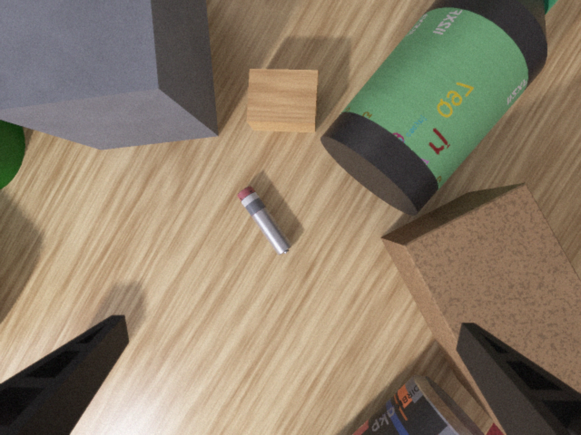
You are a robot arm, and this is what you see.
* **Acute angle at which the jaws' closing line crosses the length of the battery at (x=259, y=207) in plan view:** 54 deg
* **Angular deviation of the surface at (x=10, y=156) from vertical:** 0 deg
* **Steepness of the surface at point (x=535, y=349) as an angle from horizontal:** 0 deg
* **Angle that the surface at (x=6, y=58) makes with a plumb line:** 90 deg
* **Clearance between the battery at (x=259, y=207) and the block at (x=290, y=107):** 3 centimeters
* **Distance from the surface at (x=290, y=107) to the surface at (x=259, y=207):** 6 centimeters
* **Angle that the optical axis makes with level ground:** 85 deg
